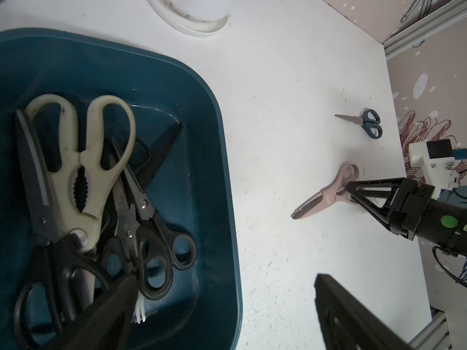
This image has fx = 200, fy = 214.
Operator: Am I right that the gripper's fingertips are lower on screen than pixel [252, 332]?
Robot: no
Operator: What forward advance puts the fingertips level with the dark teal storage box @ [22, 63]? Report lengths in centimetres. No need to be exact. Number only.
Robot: 8
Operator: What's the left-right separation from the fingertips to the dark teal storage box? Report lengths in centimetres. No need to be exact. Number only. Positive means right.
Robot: -14
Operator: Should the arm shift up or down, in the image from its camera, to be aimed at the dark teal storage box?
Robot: up
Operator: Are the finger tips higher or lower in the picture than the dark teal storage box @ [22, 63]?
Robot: lower
